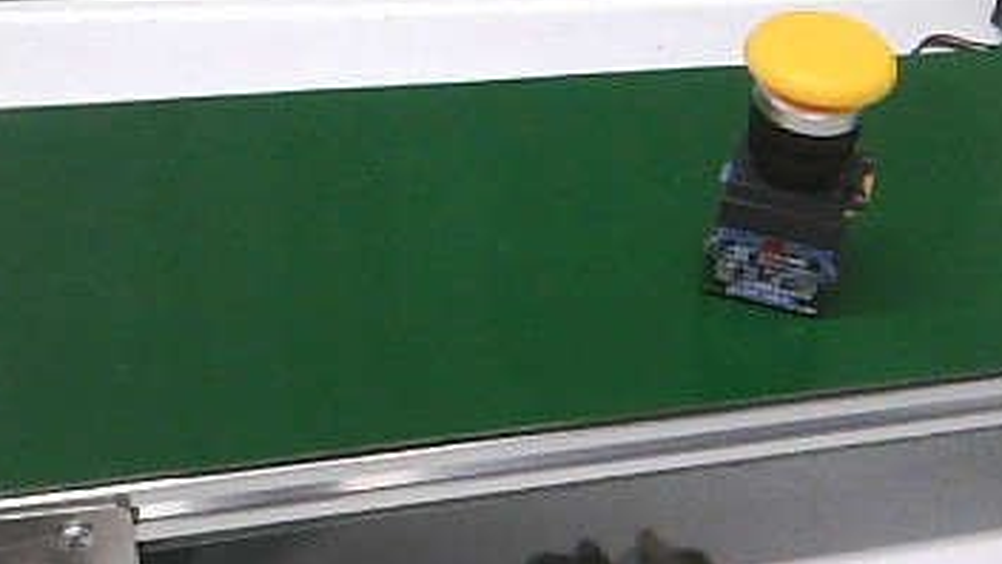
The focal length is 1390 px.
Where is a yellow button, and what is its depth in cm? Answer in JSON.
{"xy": [824, 61], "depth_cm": 33.8}
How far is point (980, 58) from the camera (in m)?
0.494
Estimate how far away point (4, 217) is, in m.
0.377
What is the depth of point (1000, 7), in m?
0.646
